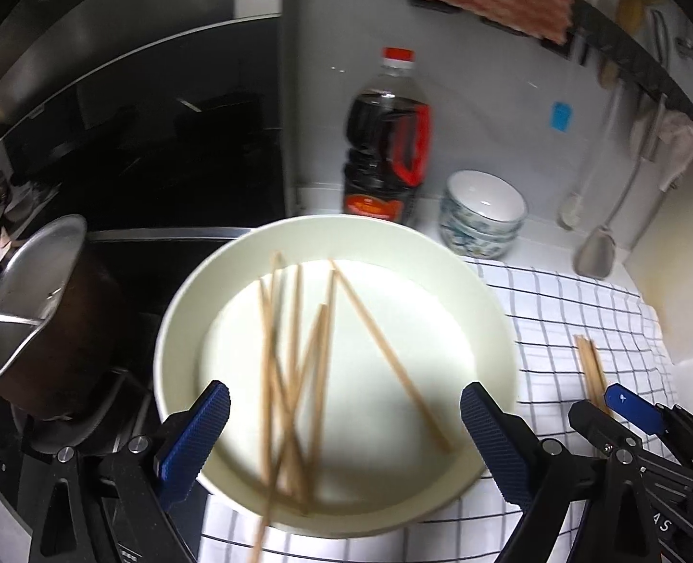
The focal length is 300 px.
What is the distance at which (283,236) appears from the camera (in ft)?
1.000

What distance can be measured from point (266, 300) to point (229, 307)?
40mm

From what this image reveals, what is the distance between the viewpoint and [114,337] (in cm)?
20.0

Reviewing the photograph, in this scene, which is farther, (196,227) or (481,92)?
(196,227)

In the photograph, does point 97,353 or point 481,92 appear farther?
point 481,92

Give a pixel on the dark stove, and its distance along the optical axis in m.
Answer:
[162, 173], 0.337 m

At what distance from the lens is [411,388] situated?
0.241m

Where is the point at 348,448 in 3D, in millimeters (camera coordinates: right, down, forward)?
(2, 130, 203)

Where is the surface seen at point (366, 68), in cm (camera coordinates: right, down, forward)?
(2.5, -27.8, 30.9)

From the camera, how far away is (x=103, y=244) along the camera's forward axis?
15.62 inches

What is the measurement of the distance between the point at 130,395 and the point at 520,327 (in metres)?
0.443

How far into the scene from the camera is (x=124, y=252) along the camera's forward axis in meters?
0.384

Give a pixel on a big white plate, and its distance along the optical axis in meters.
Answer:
(490, 317), 0.244 meters

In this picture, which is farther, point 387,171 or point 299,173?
point 299,173

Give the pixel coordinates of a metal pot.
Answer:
(28, 307)

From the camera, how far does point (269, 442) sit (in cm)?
19.7

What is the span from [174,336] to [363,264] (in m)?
0.215

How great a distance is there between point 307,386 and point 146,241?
37.4 cm

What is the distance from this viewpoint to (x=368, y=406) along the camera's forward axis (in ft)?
0.753

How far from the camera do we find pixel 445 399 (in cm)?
23.6

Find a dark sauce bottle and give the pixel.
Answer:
(387,158)
